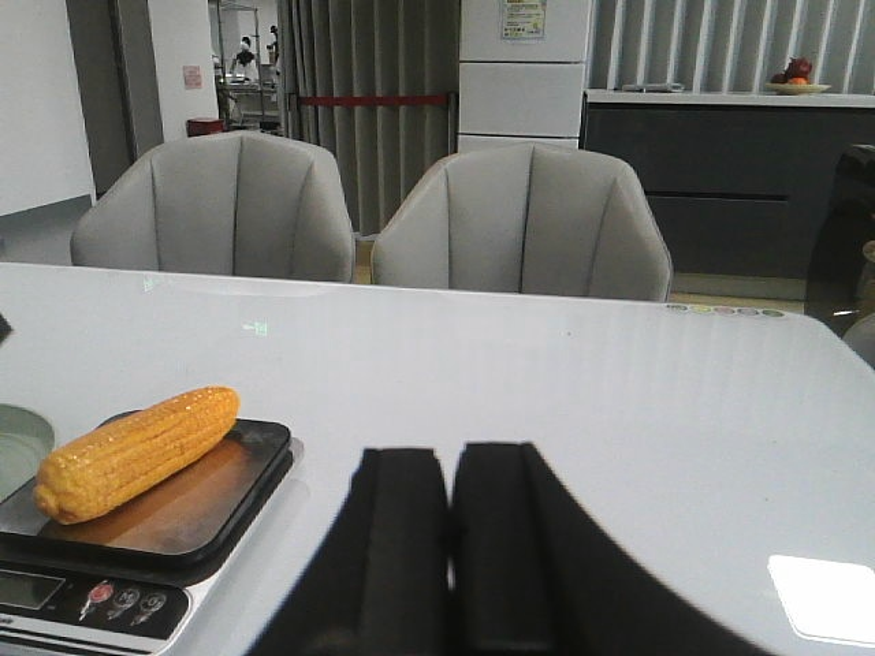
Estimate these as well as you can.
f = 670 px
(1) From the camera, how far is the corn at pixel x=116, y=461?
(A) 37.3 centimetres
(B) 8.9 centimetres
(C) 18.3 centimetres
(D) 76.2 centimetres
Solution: A
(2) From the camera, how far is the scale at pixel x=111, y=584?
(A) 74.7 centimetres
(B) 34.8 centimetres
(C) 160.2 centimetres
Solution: B
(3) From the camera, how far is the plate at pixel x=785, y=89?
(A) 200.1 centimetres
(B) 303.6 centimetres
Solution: B
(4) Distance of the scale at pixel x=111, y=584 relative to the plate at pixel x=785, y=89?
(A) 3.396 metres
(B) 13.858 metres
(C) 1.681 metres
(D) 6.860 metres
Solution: A
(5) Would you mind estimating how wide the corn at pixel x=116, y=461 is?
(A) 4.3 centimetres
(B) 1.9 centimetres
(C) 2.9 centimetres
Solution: A
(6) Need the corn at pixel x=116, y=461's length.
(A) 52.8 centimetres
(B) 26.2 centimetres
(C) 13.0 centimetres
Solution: C
